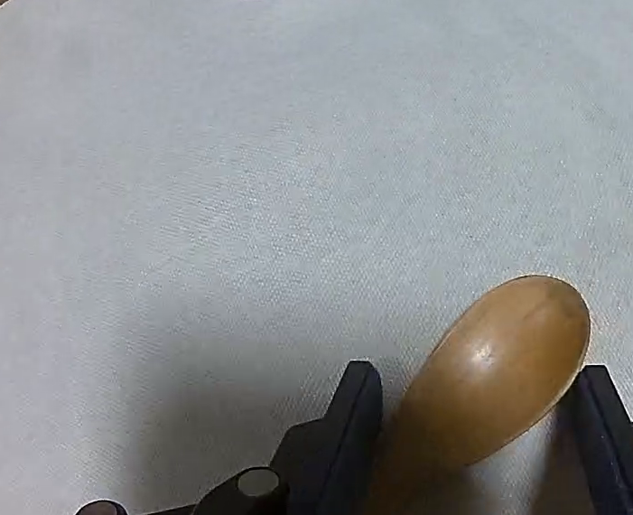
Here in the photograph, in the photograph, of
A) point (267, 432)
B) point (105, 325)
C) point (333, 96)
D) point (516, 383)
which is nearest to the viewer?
point (516, 383)

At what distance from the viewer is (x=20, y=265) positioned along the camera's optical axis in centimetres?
17.3

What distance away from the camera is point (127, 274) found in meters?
0.16

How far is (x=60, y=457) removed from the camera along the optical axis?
13.9cm

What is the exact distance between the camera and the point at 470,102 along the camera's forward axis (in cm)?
16.4

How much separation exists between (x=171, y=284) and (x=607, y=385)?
116 millimetres

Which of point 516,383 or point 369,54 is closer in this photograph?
point 516,383

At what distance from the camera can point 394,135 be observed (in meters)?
0.16

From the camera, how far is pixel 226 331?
145 mm

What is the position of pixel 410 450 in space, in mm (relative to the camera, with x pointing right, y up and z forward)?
(18, -40, 108)

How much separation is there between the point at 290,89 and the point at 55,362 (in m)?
0.12

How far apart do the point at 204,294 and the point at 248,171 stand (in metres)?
0.04

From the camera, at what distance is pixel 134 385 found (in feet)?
0.47

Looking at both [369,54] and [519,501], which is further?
[369,54]

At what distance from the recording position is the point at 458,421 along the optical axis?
10.2 centimetres

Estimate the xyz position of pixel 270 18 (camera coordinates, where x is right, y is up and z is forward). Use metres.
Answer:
(-0.022, 0.092, 0.206)

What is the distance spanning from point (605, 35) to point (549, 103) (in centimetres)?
4.4

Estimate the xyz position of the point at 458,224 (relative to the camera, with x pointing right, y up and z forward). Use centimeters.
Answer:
(3.8, 0.9, 14.5)

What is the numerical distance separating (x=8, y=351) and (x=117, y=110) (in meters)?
0.09

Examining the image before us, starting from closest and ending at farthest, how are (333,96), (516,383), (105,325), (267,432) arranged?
(516,383)
(267,432)
(105,325)
(333,96)

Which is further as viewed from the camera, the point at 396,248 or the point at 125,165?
the point at 125,165

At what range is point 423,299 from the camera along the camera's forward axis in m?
0.14
